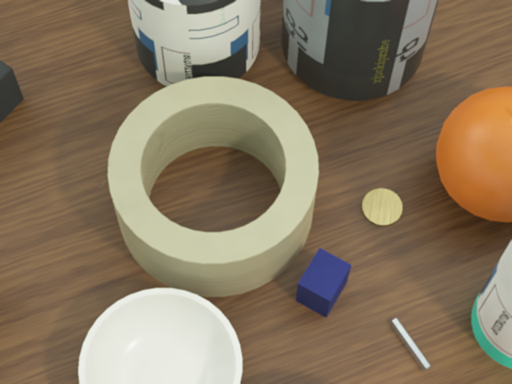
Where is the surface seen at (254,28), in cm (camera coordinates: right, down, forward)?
(-0.1, -9.3, 56.7)

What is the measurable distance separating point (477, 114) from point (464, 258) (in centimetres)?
8.3

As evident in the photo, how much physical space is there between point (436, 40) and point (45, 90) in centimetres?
23.9

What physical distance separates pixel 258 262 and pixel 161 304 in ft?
0.183

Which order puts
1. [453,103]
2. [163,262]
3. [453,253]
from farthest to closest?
1. [453,103]
2. [453,253]
3. [163,262]

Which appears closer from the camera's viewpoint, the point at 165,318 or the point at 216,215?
the point at 165,318

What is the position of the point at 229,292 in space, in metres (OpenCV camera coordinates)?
(-0.014, 0.054, 0.534)

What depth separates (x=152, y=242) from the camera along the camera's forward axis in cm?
50.0

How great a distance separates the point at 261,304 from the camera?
0.537 m

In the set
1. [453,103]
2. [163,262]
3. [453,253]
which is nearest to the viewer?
[163,262]

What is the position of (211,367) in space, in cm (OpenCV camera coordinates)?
(-2.3, 9.1, 51.5)

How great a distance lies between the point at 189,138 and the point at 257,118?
0.049 metres

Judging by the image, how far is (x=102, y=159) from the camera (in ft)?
1.886

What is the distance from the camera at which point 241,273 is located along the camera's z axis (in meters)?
0.513

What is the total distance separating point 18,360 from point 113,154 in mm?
119

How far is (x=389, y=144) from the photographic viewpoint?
58.1cm

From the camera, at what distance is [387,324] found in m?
0.533

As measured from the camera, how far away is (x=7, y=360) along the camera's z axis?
1.713 ft

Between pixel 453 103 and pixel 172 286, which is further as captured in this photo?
pixel 453 103

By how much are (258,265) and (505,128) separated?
0.144 m

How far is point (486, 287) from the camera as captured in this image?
1.651 feet

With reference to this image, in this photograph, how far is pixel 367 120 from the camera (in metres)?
0.588
